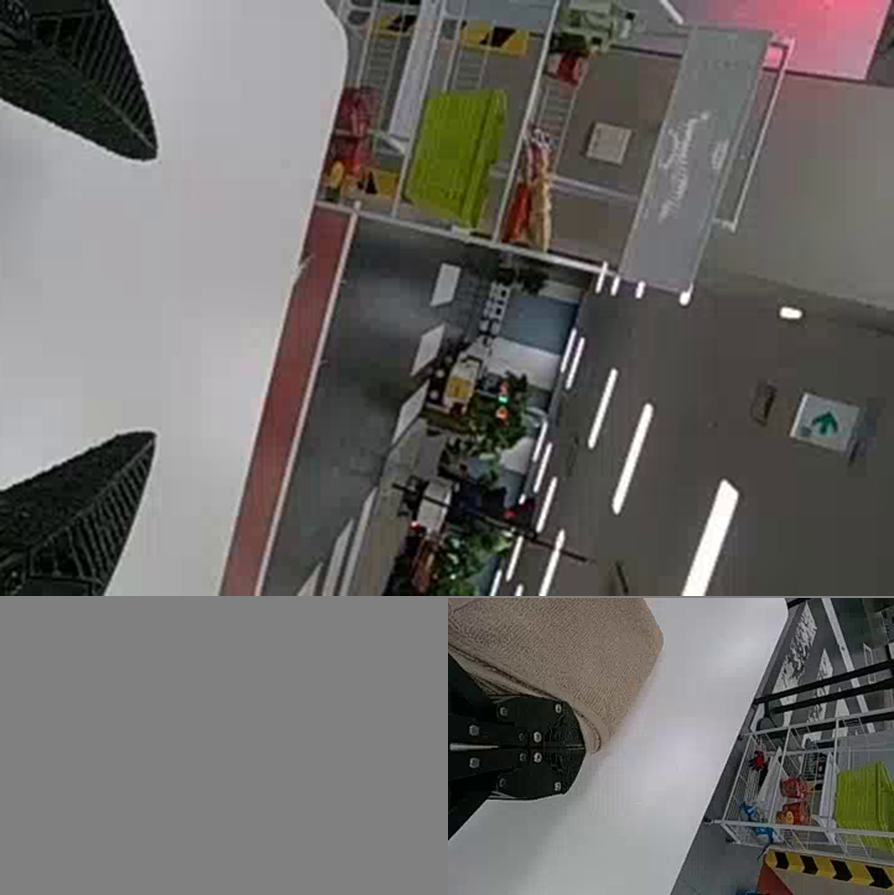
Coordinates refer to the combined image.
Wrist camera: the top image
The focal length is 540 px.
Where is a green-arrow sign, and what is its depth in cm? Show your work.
Pixel: (825, 423)
Edge pixels: (820, 444), (832, 401)
Size in pixels = sqrt((832 - 820)**2 + (444 - 401)**2) = 45 px
True size ~ 21.4 cm
Depth = focal length * true size / size in pixels = 540 * 21.4 / 45 = 256.8 cm
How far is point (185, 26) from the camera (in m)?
0.304
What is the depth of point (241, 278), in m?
0.446
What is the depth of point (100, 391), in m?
0.321
